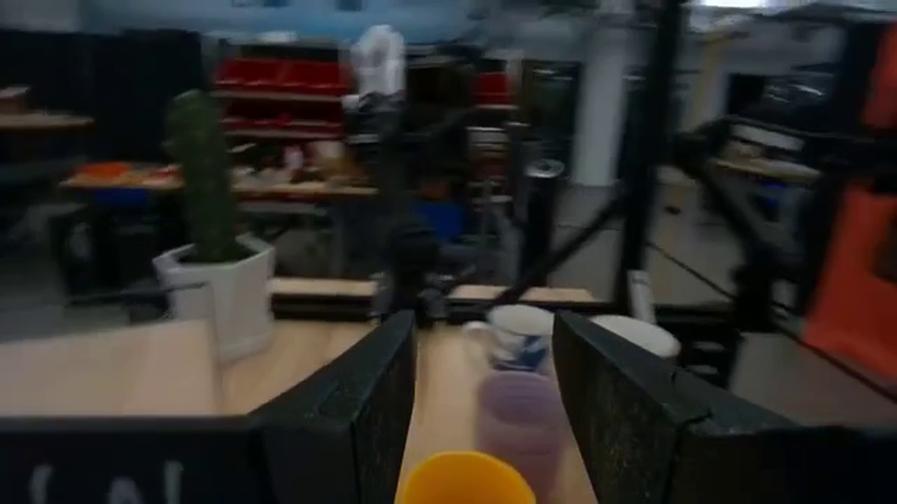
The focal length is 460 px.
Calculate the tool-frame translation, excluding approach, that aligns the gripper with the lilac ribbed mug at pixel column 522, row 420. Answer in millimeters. To center the lilac ribbed mug at pixel column 522, row 420 on the tool axis, the gripper moves 49 millimeters to the right and 209 millimeters down.
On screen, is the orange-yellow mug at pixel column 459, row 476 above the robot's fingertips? No.
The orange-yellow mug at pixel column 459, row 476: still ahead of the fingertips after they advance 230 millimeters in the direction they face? no
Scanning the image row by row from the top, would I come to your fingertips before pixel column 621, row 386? Yes.
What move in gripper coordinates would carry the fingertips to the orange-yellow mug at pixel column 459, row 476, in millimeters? In the end effector's own frame, reaching the orange-yellow mug at pixel column 459, row 476 takes a move of 5 millimeters to the left, 208 millimeters down and 158 millimeters forward.
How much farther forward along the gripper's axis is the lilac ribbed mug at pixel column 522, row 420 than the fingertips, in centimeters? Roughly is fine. For the fingertips to be even with the lilac ribbed mug at pixel column 522, row 420, the arm must advance 22 centimeters.
